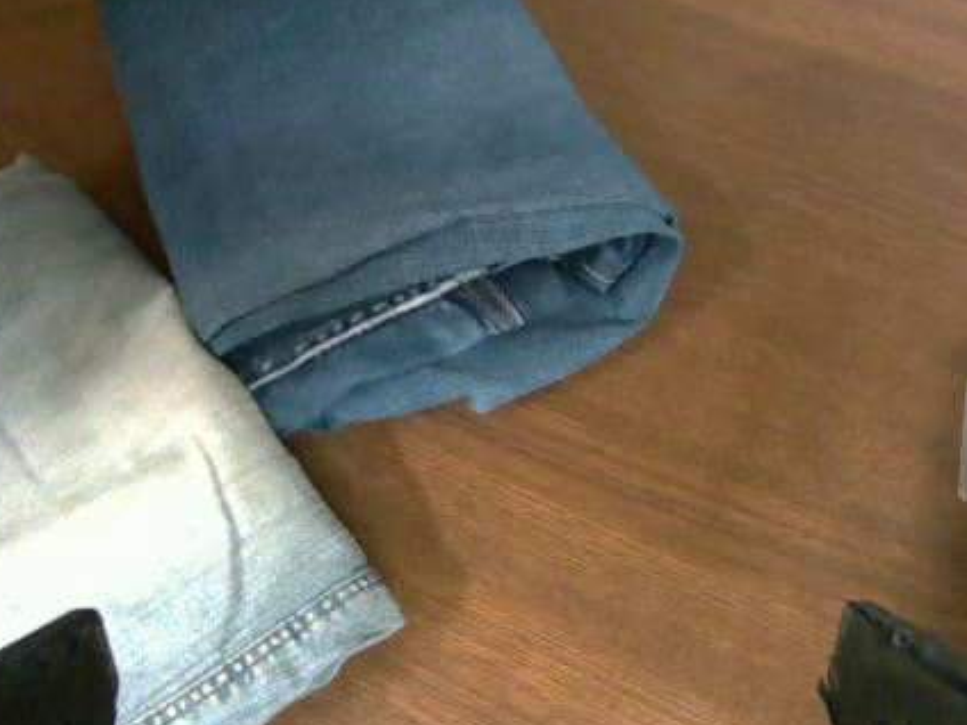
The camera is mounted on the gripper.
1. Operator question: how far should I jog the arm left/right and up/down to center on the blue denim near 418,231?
left: 2.1 cm, up: 0.4 cm
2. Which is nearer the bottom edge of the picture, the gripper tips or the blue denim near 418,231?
the gripper tips
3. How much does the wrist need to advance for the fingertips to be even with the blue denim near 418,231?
19.6 cm
